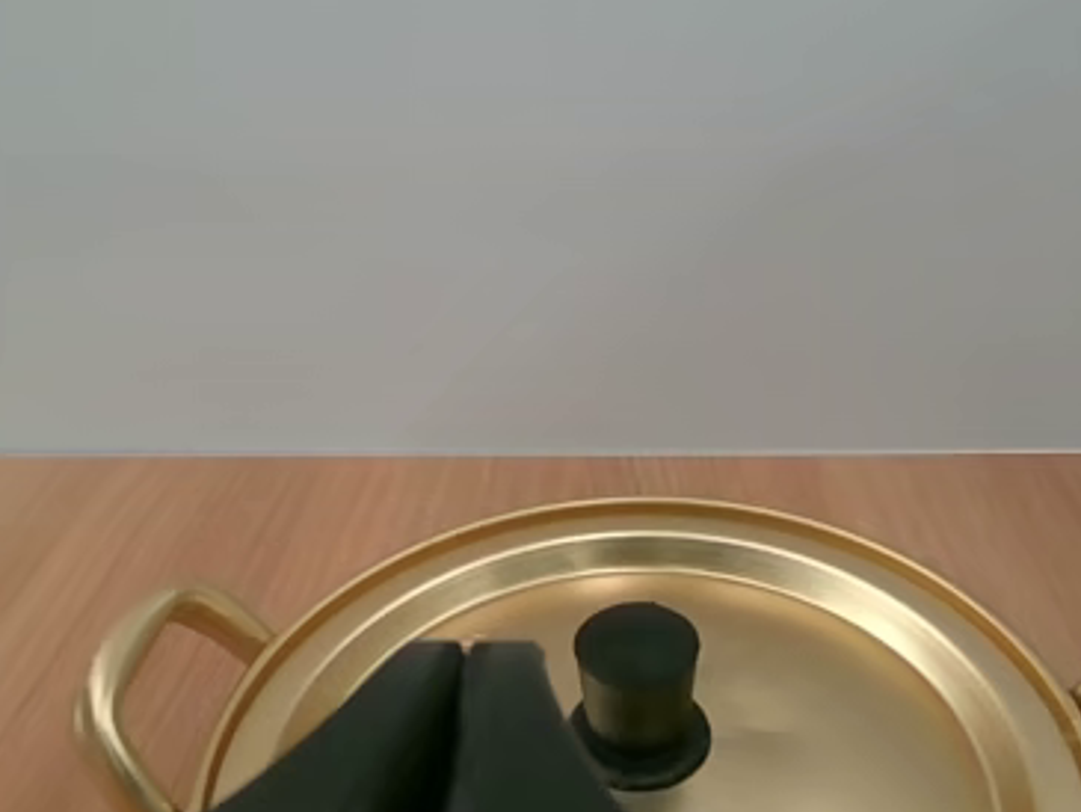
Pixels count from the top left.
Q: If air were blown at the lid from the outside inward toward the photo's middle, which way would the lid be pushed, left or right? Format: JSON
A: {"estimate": "left"}
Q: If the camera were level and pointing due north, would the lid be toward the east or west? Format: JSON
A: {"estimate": "east"}
